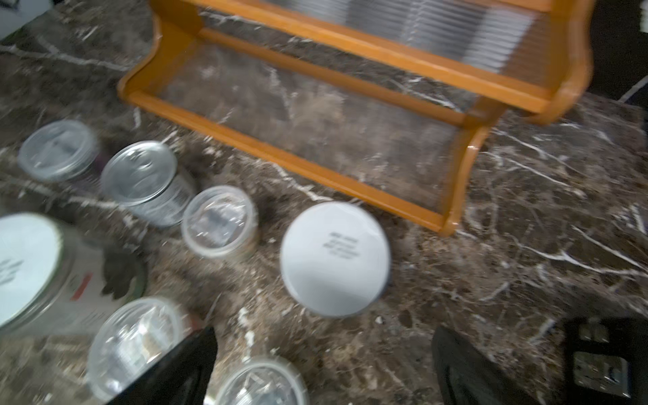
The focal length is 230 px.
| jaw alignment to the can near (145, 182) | Left by 189 mm, up by 4 mm. |
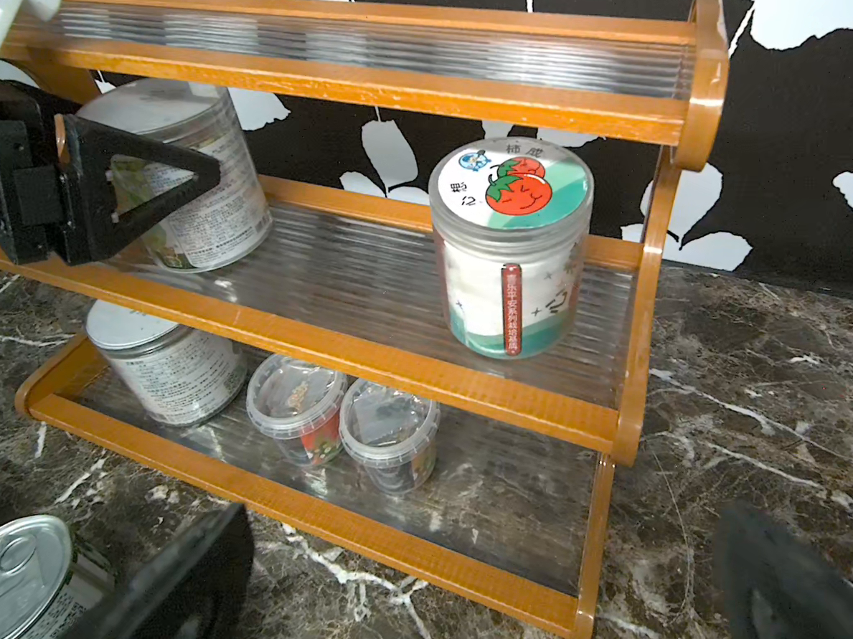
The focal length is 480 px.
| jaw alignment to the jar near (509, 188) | Right by 14 mm, up by 8 mm. |
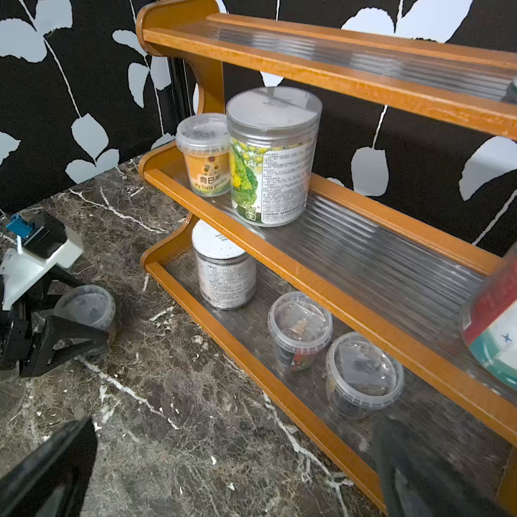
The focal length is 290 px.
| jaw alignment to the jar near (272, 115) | Right by 34 mm, up by 84 mm. |
